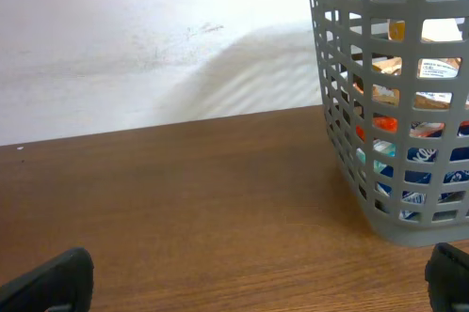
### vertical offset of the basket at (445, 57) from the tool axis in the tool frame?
About 1.8 in up.

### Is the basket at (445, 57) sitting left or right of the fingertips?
My answer: right.

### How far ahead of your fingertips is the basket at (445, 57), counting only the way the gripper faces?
I'd say 4.6 in.

